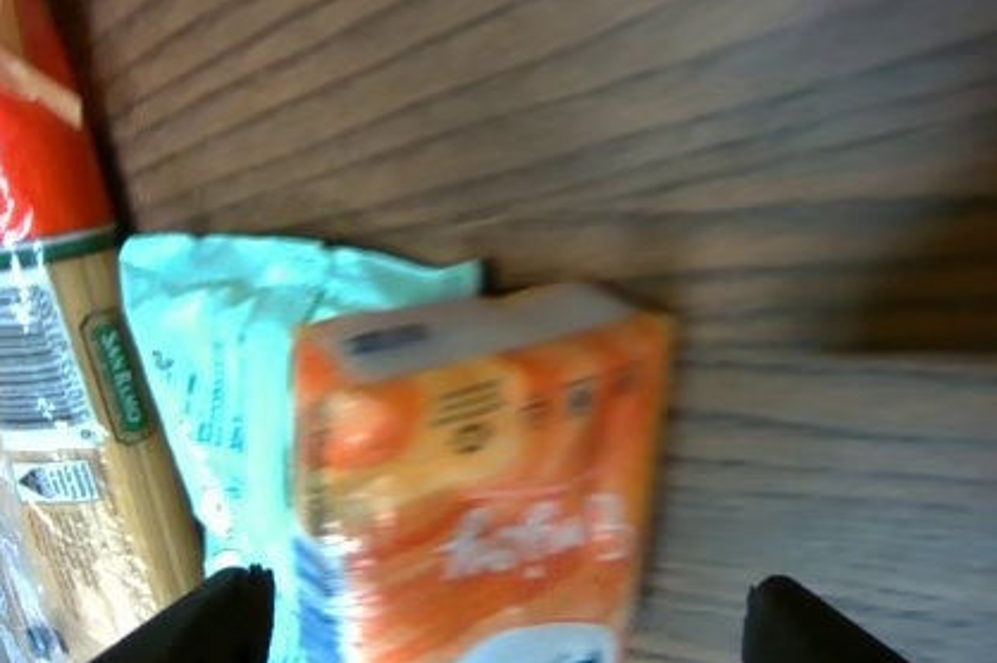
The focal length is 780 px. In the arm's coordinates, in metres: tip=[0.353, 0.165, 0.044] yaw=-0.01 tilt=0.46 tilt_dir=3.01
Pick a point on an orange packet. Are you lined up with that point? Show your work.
Orange packet: at (480, 401)
Where the gripper would land: (581, 509)
Gap right in the picture ≈ -0.010 m
Gap up in the picture ≈ 0.021 m
Picture right, in the arm's axes = (cos(yaw), sin(yaw)) = (cos(-0.01), sin(-0.01)) = (1.000, -0.010)
Picture up, in the arm's axes = (-sin(yaw), cos(yaw)) = (0.010, 1.000)
Move = gap right × picture right + gap up × picture up = -0.010 × (1.000, -0.010) + 0.021 × (0.010, 1.000) = (-0.010, 0.021) m
New position = tip + move = (0.353, 0.165) + (-0.010, 0.021) = (0.343, 0.186) m
Distance to move = √((-0.010)² + 0.021²) = 0.023 m
Lined up (within 0.02 m)? 0.023 ≥ 0.02, so no
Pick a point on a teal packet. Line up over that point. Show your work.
Teal packet: at (220, 292)
Where the gripper would land: (581, 509)
Gap right in the picture ≈ -0.079 m
Gap up in the picture ≈ 0.019 m
Picture right, in the arm's axes = (cos(yaw), sin(yaw)) = (cos(-0.01), sin(-0.01)) = (1.000, -0.010)
Picture up, in the arm's axes = (-sin(yaw), cos(yaw)) = (0.010, 1.000)
Move = gap right × picture right + gap up × picture up = -0.079 × (1.000, -0.010) + 0.019 × (0.010, 1.000) = (-0.079, 0.020) m
New position = tip + move = (0.353, 0.165) + (-0.079, 0.020) = (0.274, 0.185) m
Distance to move = √((-0.079)² + 0.020²) = 0.081 m
Already lined up (within 0.02 m)? 0.081 ≥ 0.02, so no
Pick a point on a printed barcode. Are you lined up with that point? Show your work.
Printed barcode: at (15, 327)
Where the gripper would land: (581, 509)
Gap right in the picture ≈ -0.140 m
Gap up in the picture ≈ 0.003 m
Picture right, in the arm's axes = (cos(yaw), sin(yaw)) = (cos(-0.01), sin(-0.01)) = (1.000, -0.010)
Picture up, in the arm's axes = (-sin(yaw), cos(yaw)) = (0.010, 1.000)
Move = gap right × picture right + gap up × picture up = -0.140 × (1.000, -0.010) + 0.003 × (0.010, 1.000) = (-0.140, 0.004) m
New position = tip + move = (0.353, 0.165) + (-0.140, 0.004) = (0.213, 0.169) m
Distance to move = √((-0.140)² + 0.004²) = 0.140 m
Lined up (within 0.02 m)? 0.140 ≥ 0.02, so no
